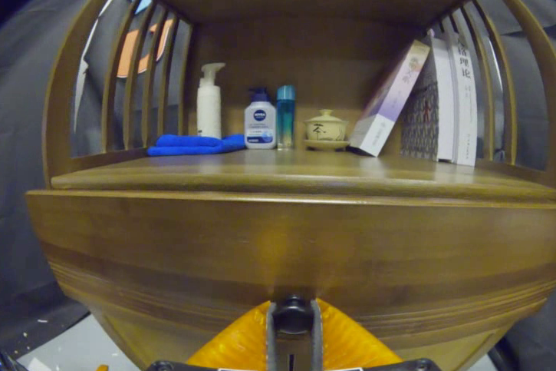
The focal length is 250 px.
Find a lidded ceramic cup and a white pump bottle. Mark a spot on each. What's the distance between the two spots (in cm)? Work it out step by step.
Lidded ceramic cup: pixel (325, 130), depth ≈ 39.7 cm
White pump bottle: pixel (210, 101), depth ≈ 39.5 cm
Offset across the image ≈ 21.6 cm
Depth offset = 39.7 - 39.5 = 0.2 cm
Total distance = √(offset across the image² + depth offset²) = √(21.6² + 0.2²) = 21.6 cm
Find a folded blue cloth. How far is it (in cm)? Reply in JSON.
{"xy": [194, 146], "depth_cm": 35.3}
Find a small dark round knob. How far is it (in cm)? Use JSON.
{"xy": [294, 315], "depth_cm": 12.9}
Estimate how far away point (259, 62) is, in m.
0.438
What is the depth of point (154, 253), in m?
0.154
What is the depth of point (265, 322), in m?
0.122
